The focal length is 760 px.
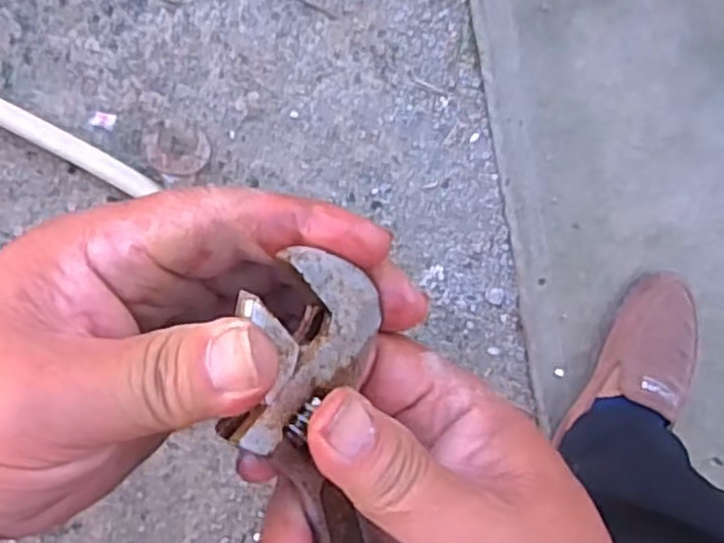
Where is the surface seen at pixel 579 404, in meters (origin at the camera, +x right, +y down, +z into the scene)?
(0.207, 0.127, 0.714)

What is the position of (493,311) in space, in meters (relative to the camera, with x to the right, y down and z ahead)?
(0.129, 0.040, 0.731)

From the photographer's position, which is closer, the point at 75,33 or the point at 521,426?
the point at 521,426

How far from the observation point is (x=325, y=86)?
706 mm

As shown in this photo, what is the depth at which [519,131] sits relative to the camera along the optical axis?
2.356 feet

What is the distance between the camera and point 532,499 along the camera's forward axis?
200mm

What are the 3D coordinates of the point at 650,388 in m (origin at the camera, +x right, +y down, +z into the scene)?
(0.269, 0.109, 0.697)

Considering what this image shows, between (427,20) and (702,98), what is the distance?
278 millimetres

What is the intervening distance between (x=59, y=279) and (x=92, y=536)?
57.8 cm

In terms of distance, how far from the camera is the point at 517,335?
732 millimetres

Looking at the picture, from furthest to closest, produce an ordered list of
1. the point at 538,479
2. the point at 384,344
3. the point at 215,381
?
1. the point at 384,344
2. the point at 538,479
3. the point at 215,381

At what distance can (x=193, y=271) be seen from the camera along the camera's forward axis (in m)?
0.205

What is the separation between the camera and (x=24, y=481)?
186 millimetres

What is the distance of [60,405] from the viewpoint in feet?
0.584

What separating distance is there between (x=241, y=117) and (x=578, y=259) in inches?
13.53

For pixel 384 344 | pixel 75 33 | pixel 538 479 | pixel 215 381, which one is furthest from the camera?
pixel 75 33

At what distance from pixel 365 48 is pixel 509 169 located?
0.175 metres

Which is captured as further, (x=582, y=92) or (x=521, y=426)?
(x=582, y=92)

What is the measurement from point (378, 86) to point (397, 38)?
1.93 inches

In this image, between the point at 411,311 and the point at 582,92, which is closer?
the point at 411,311

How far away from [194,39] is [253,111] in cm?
8.1

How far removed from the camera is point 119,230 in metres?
0.201

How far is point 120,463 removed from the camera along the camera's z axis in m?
0.236
